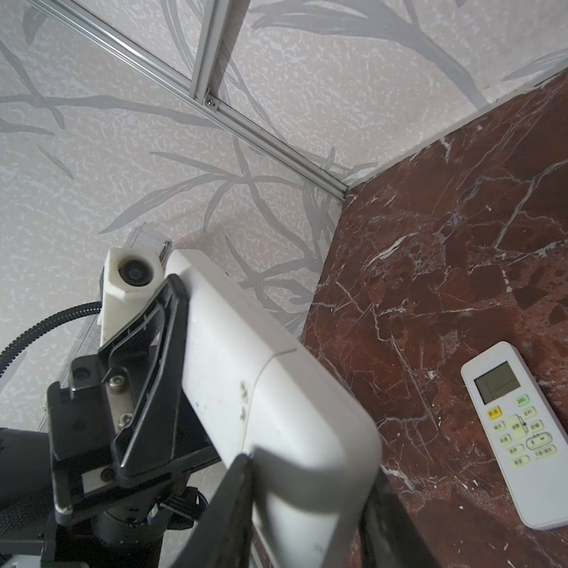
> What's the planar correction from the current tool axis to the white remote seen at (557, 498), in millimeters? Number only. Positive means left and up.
-183, -139
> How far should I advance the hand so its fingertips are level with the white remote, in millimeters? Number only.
75
